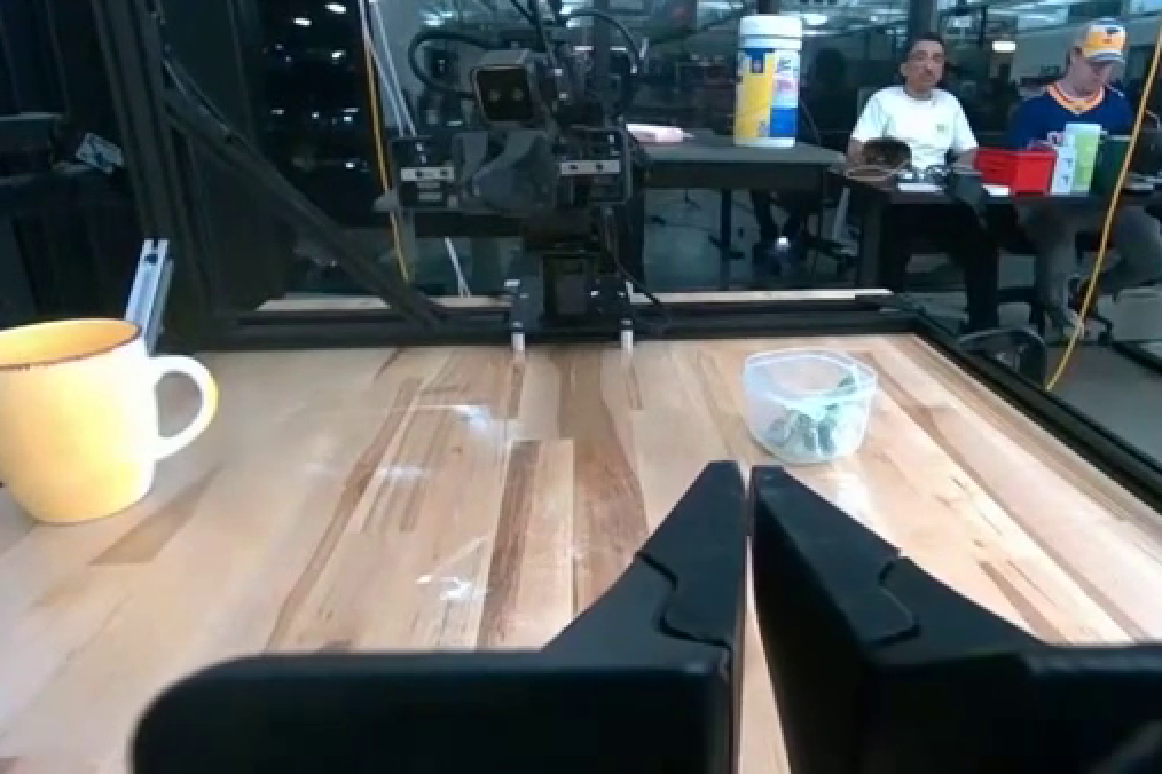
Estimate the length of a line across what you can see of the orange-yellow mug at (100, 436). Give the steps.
Real size ~ 12.1 cm
Edge pixels: (62, 321), (124, 506)
Size in pixels = sqrt((124 - 62)**2 + (506 - 321)**2) = 195 px
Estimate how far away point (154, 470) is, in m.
0.491
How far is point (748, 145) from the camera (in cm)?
125.3
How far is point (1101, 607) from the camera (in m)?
0.380
